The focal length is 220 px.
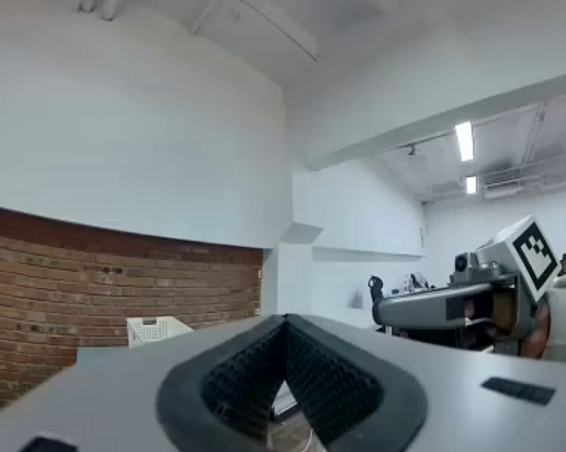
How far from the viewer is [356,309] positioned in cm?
277.6

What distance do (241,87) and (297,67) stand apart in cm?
65.2

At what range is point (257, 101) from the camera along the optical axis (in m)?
1.89

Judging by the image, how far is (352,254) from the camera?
3.02 meters

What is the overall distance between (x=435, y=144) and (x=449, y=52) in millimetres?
2536

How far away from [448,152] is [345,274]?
9.753ft

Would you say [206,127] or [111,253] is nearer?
[111,253]

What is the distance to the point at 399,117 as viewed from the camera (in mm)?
1280

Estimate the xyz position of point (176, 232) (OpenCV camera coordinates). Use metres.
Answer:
(-0.646, 0.046, 1.278)

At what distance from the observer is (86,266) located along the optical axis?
1.00 metres

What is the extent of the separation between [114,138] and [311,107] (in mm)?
1615

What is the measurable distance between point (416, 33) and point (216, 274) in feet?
7.80

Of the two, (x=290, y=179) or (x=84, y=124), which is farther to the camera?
(x=290, y=179)

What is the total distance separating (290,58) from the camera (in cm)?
181.4

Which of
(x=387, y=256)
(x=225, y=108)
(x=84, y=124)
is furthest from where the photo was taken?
(x=387, y=256)

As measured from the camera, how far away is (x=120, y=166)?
3.486 ft

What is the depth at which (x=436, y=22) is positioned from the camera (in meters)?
1.05

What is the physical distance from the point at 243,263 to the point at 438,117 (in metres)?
1.74

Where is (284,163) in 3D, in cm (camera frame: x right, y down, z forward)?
(1.3, -59.0, 202.4)

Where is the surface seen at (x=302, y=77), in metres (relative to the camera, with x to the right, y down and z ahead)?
(0.199, -1.538, 2.008)

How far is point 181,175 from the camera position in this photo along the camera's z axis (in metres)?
1.33

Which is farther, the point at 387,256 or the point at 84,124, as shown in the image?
the point at 387,256

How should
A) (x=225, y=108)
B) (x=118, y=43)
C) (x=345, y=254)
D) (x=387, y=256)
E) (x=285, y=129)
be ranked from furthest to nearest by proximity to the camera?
1. (x=387, y=256)
2. (x=345, y=254)
3. (x=285, y=129)
4. (x=225, y=108)
5. (x=118, y=43)
